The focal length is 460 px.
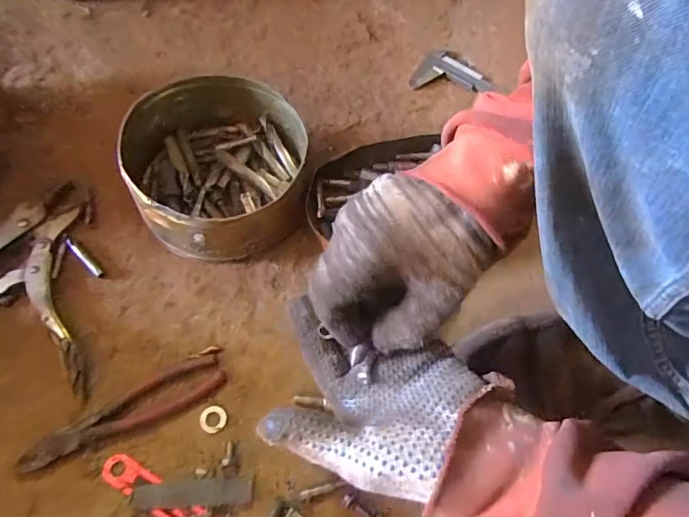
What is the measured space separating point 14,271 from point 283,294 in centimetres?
25.8

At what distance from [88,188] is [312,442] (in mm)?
400

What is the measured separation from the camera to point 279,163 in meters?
0.537

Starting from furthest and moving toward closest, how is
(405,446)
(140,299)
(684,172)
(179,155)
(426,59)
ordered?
1. (426,59)
2. (179,155)
3. (140,299)
4. (405,446)
5. (684,172)

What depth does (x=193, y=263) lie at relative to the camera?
0.486m

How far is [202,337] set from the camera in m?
0.454

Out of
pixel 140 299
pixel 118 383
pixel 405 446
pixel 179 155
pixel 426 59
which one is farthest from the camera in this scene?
pixel 426 59

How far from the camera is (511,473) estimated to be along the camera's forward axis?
0.247 metres

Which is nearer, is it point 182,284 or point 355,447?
point 355,447

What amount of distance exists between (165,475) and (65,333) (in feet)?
0.516

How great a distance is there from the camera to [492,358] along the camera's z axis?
1.363 feet

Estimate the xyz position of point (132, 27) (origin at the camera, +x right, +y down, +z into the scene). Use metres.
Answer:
(-0.303, -0.329, 0.650)

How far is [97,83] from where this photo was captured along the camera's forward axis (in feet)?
1.958

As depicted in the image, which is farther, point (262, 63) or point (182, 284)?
point (262, 63)

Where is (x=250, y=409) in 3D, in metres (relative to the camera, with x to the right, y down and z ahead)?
(-0.088, 0.141, 0.427)

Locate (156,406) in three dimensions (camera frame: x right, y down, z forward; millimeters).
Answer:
(-170, 135, 414)

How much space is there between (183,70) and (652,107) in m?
0.616

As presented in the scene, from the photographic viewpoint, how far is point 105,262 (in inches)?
18.75

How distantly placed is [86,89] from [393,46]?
432mm

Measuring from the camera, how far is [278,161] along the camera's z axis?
0.543 meters

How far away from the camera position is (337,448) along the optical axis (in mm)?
263

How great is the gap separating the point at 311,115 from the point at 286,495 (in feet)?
1.474

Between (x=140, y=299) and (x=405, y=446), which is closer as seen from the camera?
(x=405, y=446)
